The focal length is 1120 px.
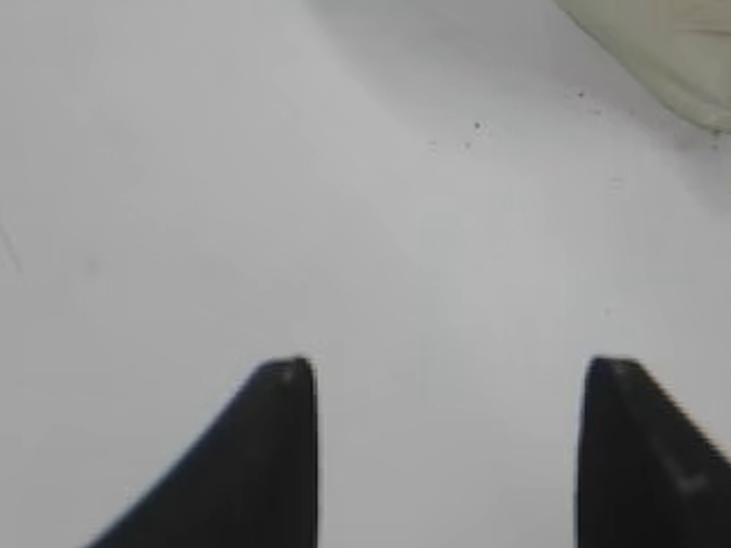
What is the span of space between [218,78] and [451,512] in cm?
21.6

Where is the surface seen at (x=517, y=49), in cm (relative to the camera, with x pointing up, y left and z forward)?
(9.6, -6.5, 47.2)

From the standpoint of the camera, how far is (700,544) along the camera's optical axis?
0.272 feet

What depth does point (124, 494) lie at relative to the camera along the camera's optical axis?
0.40 metres

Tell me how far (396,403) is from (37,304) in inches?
5.76

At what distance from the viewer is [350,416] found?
403 mm

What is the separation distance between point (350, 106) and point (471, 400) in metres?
0.14

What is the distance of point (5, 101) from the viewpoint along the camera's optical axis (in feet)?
1.64

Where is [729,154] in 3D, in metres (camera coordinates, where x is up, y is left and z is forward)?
(0.046, -0.142, 0.430)

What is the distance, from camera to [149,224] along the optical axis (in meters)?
0.46

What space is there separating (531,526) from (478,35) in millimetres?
211

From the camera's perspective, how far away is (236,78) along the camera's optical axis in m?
0.49

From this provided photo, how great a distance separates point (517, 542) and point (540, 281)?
3.72 inches

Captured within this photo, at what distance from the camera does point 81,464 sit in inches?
16.07

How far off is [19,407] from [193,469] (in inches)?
13.63

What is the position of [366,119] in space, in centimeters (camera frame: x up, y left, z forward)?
(6.4, 0.0, 46.6)

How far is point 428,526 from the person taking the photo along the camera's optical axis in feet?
1.25

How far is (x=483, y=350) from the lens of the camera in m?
0.41
